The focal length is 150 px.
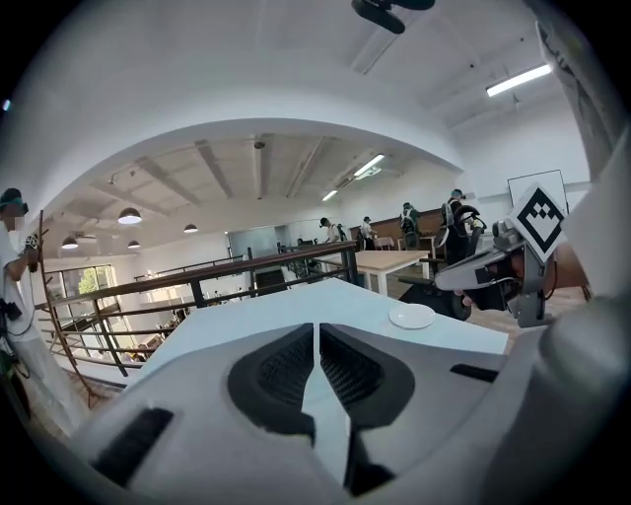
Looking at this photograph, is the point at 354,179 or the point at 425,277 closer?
the point at 425,277

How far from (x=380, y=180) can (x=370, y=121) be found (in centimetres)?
401.9

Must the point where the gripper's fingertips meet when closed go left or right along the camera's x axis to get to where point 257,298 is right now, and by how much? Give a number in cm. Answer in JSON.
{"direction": "left", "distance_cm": 37.6}

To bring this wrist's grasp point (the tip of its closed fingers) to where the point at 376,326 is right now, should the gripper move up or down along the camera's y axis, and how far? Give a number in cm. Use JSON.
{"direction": "down", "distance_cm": 19.4}

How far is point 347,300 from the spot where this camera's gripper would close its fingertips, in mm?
612

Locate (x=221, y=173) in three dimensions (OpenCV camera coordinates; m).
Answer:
(-2.963, -2.482, 3.928)

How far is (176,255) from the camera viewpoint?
4474mm

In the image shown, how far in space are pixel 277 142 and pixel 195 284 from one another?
3.61m

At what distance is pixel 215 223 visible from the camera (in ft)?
16.24

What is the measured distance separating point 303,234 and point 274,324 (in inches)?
202.82

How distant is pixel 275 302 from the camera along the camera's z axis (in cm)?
79.7

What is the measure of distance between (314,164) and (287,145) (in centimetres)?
119.5

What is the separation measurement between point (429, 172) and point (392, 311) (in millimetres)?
4586

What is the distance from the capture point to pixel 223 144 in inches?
108.67

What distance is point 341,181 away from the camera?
500.3 centimetres

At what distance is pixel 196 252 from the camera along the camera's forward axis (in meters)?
4.77

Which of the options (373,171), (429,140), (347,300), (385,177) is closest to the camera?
(347,300)

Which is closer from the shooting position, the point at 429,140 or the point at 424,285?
the point at 424,285

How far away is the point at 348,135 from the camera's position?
1.34m

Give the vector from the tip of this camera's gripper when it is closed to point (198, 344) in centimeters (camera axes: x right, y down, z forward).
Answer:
(-44.3, 29.7, 30.5)

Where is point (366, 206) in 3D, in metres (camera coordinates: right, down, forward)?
(1.984, -1.734, 5.448)

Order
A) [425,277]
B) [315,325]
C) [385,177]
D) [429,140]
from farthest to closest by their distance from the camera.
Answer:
1. [385,177]
2. [429,140]
3. [425,277]
4. [315,325]

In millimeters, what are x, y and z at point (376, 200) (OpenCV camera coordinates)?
(2251, -1869, 5088)

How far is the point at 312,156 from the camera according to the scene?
3.59 metres

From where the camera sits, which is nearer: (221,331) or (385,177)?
(221,331)

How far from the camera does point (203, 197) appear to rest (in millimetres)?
4757

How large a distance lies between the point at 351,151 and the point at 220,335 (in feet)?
15.50
